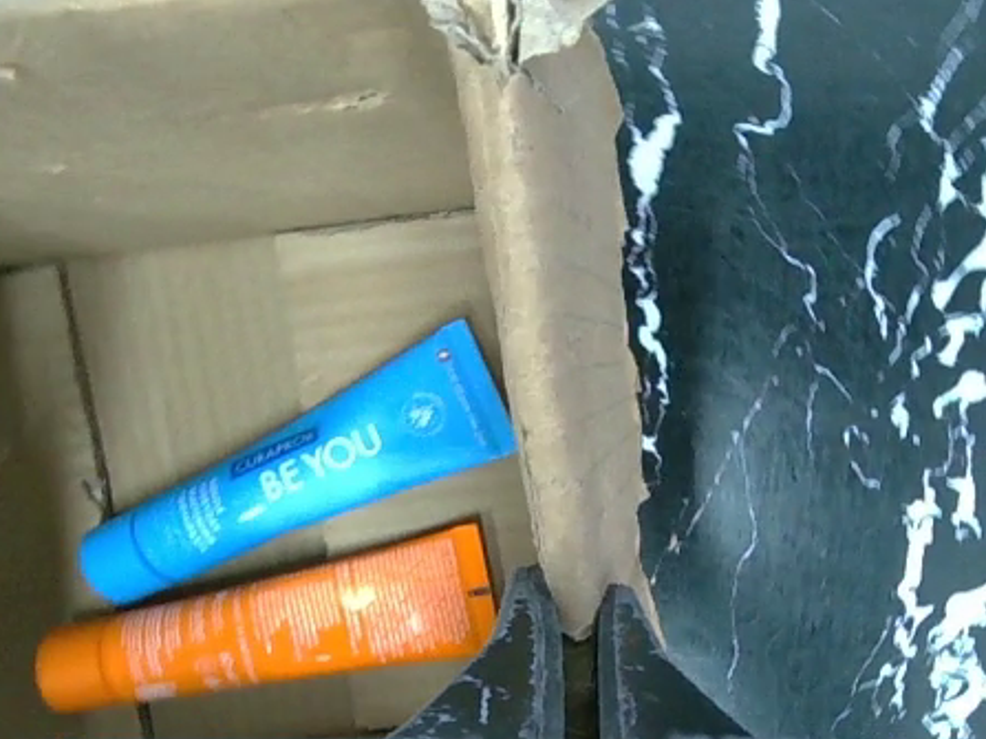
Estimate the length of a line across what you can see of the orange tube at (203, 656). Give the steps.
Real size ≈ 16.2 cm
Endpoints: (42, 699), (490, 582)
Size in the image = √((490 − 42)² + (699 − 582)²) = 463 px
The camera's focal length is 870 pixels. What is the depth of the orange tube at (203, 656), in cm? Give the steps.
Distance = focal length × real size ÷ size in the image = 870 × 16.2 ÷ 463 = 30.4 cm
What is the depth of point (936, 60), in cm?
28.8
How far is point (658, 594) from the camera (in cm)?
31.2
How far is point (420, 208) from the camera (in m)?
0.27
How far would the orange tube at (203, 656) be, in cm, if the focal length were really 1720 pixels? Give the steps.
Distance = focal length × real size ÷ size in the image = 1720 × 16.2 ÷ 463 = 60.2 cm
